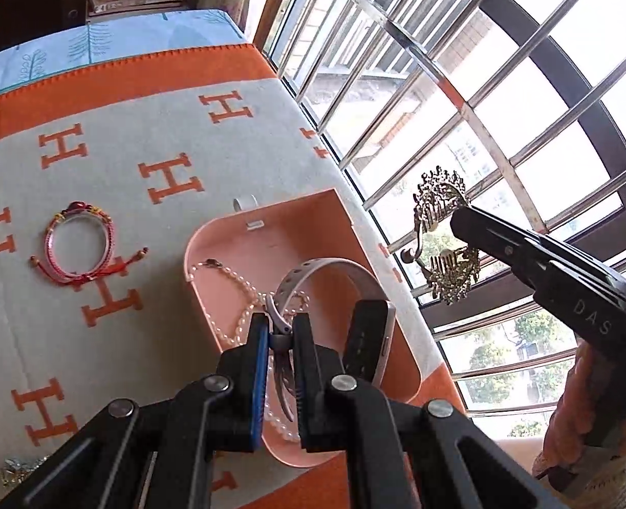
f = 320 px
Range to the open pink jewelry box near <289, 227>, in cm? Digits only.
26.4

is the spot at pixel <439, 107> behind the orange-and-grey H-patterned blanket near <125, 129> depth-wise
yes

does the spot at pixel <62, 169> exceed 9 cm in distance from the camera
yes

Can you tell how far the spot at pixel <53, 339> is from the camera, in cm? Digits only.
16.1

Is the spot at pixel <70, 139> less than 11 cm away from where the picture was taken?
no

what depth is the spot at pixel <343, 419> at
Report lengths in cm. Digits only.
7.2

